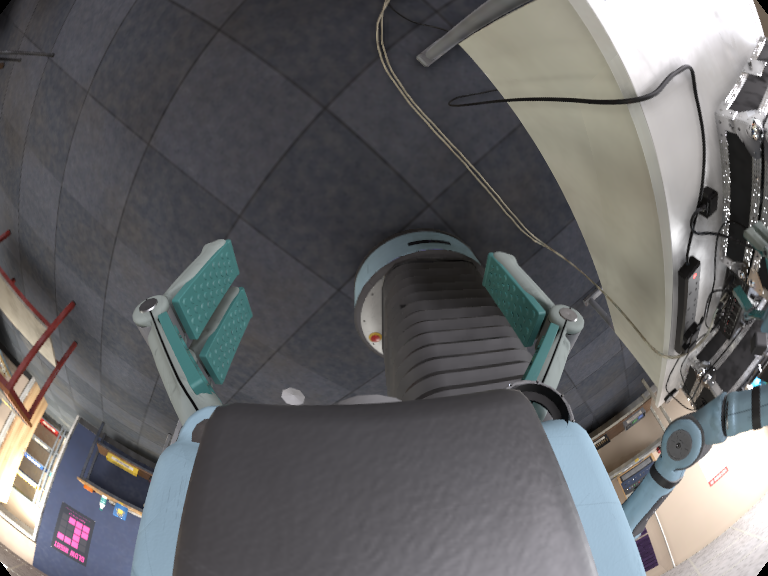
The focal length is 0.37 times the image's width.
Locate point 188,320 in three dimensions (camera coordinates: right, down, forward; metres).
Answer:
(-0.067, 0.011, 0.081)

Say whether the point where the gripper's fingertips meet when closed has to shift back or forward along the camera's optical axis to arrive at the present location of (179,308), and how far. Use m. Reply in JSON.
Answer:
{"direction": "back", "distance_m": 0.054}

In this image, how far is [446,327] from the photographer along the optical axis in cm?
59.6

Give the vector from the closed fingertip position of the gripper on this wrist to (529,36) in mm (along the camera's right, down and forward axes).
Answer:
(230, -374, 137)

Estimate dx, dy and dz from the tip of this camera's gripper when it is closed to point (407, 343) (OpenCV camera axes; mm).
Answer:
(58, 122, 446)

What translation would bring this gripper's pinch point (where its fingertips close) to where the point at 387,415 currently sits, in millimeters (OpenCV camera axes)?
(10, 18, -110)

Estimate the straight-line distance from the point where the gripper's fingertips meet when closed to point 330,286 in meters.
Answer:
1.034

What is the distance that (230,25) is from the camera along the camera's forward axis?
54.3 centimetres

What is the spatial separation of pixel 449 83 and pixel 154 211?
3.974 ft

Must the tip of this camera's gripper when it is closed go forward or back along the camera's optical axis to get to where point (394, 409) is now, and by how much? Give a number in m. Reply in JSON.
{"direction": "back", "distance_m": 0.110}

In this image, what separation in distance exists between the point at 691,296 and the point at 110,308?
2318 millimetres

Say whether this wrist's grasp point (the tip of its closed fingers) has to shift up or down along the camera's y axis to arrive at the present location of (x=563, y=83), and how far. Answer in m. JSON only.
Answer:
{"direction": "up", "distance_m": 0.320}

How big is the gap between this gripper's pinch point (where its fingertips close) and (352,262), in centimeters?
97.1

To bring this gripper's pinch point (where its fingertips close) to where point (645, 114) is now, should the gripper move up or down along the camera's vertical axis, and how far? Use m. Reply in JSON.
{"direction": "up", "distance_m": 0.193}

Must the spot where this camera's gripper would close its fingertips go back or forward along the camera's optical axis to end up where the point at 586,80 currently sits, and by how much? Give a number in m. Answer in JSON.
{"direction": "forward", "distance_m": 0.121}

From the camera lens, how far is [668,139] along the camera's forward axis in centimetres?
19.5

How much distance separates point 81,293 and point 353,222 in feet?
5.696

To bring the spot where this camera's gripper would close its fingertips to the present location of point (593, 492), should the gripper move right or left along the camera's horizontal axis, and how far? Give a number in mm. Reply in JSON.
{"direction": "right", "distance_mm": 42}

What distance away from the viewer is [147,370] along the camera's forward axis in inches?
54.56

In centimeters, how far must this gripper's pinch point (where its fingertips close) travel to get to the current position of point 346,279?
101.1
